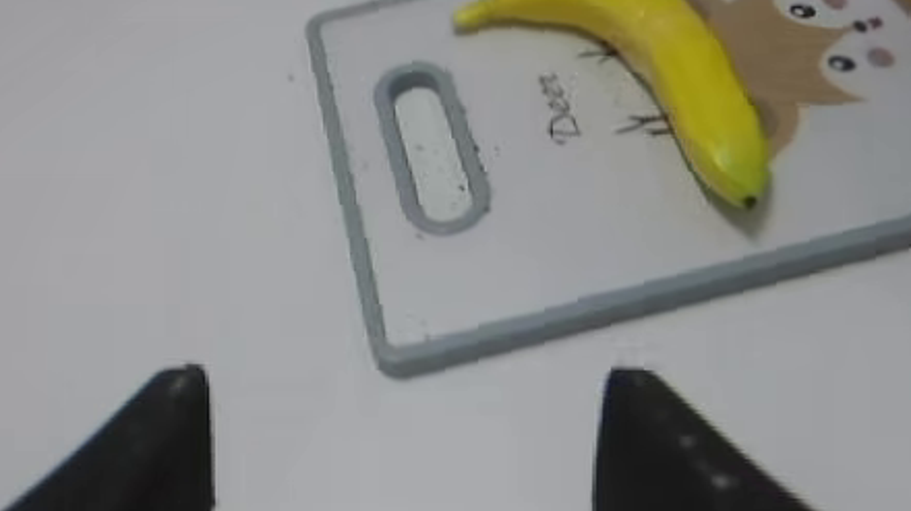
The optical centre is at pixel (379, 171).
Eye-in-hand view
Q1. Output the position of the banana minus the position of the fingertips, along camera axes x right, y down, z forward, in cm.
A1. (11.0, -11.0, 34.9)

